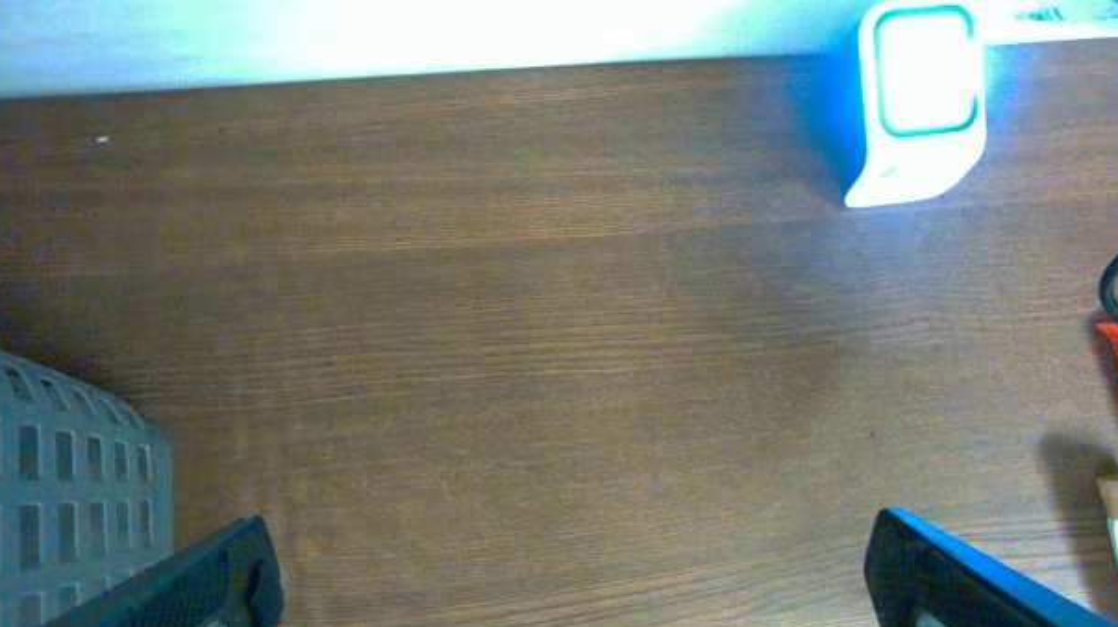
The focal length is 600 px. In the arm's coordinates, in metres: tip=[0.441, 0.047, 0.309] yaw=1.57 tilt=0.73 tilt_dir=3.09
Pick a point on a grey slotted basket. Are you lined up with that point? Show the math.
Grey slotted basket: pixel (78, 515)
Going straight down, the gripper lands at: (552, 511)
Error right in the picture: about -0.240 m
Error up in the picture: about -0.003 m
Picture right, in the arm's axes = (cos(yaw), sin(yaw)) = (cos(1.57), sin(1.57)) = (0.001, 1.000)
Picture up, in the arm's axes = (-sin(yaw), cos(yaw)) = (-1.000, 0.001)
Move = error right * picture right + error up * picture up = -0.240 * (0.001, 1.000) + (-0.003) * (-1.000, 0.001) = (0.003, -0.240) m
Goal = tip + move = (0.441, 0.047) + (0.003, -0.240) = (0.444, -0.193) m
Length of the move = sqrt(0.003^2 + (-0.240)^2) = 0.240 m
Lined up (within 0.02 m)? 0.240 >= 0.02, so no
